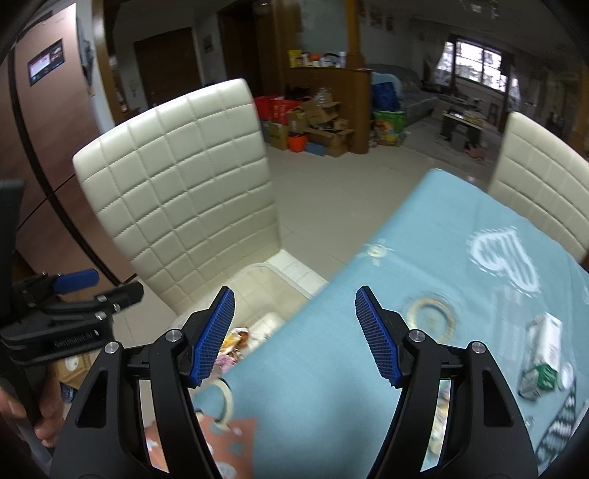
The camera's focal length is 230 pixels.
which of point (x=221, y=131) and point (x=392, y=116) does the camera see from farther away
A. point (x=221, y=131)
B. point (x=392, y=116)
B. point (x=392, y=116)
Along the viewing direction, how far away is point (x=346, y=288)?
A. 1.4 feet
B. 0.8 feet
B. 0.8 feet
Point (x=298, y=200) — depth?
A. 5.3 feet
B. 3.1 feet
A. 5.3 feet
